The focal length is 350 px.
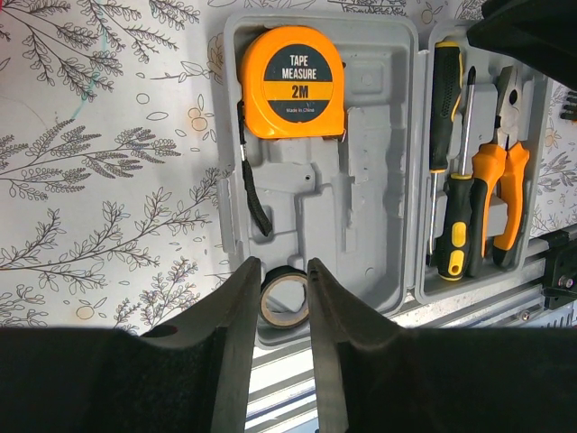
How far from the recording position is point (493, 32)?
20.3cm

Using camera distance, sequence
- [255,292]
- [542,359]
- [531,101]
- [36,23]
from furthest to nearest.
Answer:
1. [531,101]
2. [36,23]
3. [255,292]
4. [542,359]

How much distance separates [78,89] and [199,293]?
0.134 m

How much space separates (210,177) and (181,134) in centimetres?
2.9

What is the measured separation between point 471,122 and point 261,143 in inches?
6.02

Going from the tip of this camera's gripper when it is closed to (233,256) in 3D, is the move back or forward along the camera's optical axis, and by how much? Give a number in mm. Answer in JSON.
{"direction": "forward", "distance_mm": 80}

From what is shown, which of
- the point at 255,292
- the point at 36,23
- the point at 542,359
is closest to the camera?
the point at 542,359

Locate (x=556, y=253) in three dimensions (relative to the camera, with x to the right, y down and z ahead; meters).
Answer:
(0.267, 0.033, 0.348)

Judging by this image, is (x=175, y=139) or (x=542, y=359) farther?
(x=175, y=139)

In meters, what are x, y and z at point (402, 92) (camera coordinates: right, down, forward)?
(0.074, -0.084, 0.230)

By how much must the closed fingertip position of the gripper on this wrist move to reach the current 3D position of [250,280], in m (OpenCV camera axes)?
(-0.010, 0.001, -0.033)

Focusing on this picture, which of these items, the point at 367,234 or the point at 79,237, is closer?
the point at 79,237

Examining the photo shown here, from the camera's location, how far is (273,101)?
18.6 centimetres

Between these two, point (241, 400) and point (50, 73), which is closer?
point (241, 400)

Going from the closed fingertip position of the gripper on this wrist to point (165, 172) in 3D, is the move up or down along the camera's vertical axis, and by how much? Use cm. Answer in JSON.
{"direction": "up", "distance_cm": 4.6}

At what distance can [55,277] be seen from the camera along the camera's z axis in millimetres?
194

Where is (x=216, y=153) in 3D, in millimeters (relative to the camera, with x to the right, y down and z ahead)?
(-44, -40, 209)

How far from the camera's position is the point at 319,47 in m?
0.187

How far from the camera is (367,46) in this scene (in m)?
0.206

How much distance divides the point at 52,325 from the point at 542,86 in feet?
1.229

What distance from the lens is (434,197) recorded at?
10.02 inches

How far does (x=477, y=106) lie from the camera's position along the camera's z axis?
24.8 cm

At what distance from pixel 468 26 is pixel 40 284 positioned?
1.032 feet

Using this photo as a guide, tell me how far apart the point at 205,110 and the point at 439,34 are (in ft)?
0.526

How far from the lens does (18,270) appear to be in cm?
18.6

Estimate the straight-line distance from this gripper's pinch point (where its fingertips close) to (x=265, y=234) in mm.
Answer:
75

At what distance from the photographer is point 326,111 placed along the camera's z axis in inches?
7.78
